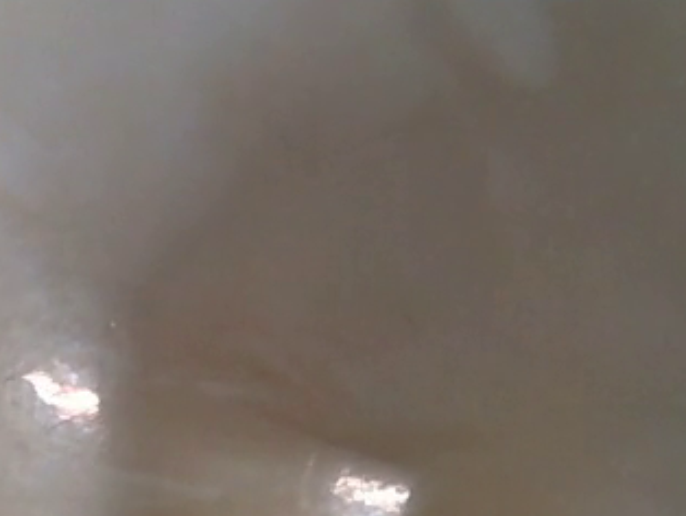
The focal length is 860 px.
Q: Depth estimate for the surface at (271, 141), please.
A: 7.2 cm
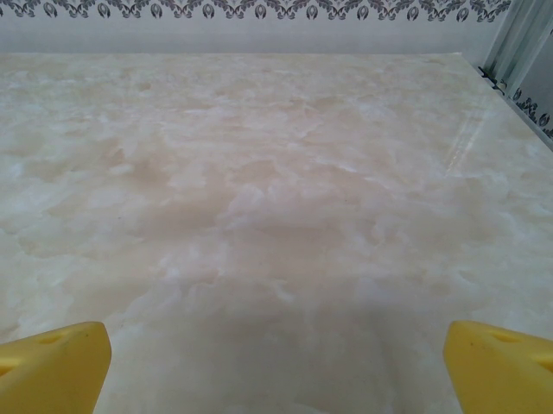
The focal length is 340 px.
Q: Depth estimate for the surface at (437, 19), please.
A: 40.1 cm
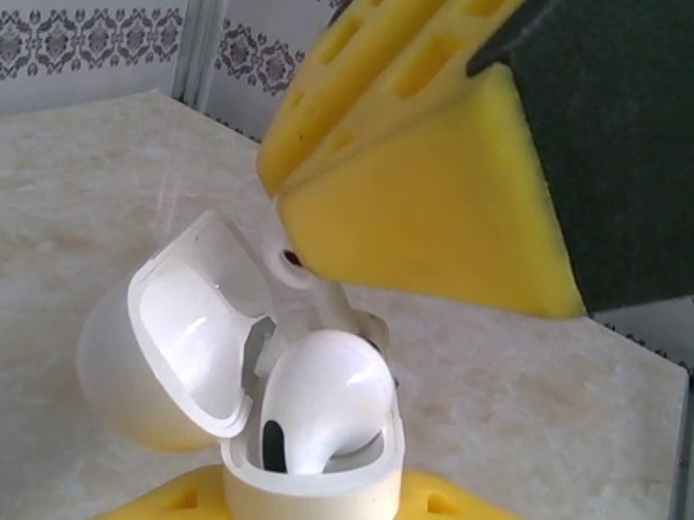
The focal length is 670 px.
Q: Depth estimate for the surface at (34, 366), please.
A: 40.5 cm
